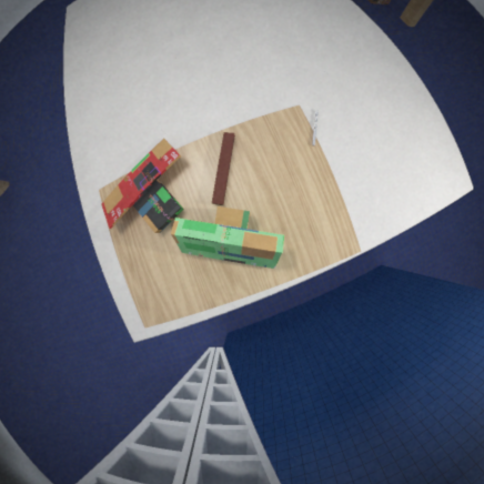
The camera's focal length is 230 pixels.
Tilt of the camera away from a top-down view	4°
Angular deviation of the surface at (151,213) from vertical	90°
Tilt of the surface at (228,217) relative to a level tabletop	0°
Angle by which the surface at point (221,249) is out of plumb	26°
